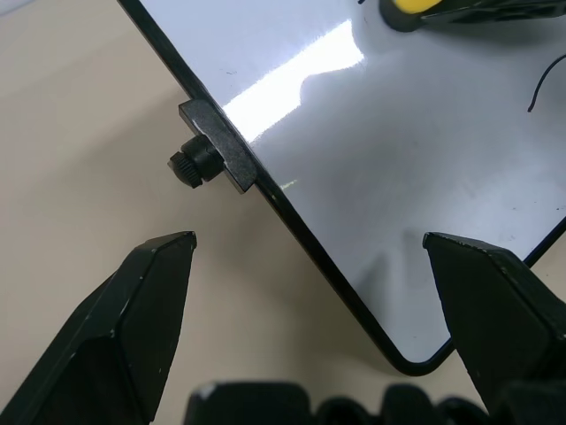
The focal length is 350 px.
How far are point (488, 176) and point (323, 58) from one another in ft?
0.248

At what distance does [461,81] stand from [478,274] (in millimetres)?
85

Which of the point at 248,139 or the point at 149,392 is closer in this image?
the point at 149,392

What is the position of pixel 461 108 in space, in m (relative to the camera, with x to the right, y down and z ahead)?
(0.067, -0.040, 0.130)

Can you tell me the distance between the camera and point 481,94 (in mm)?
132

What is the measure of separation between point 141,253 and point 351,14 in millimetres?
108

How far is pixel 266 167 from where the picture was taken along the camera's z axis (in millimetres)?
112

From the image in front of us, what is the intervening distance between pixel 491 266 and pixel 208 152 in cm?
7.8

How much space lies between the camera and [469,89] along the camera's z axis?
0.429 feet

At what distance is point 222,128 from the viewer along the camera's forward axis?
4.14 inches

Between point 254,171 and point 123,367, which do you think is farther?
point 254,171

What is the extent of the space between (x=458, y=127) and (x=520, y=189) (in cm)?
3.5

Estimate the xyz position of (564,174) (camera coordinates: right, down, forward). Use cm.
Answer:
(11.3, -1.6, 13.8)

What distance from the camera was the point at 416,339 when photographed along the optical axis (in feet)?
0.393

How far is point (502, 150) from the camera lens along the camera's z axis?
13.2 cm

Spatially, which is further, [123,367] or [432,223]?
[432,223]

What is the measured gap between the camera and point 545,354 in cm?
6.1

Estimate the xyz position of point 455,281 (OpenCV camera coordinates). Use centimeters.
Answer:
(4.5, 1.7, 8.9)

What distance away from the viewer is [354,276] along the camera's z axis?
0.116 metres

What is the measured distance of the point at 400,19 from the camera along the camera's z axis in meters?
0.124

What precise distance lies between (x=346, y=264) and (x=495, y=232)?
0.061 metres
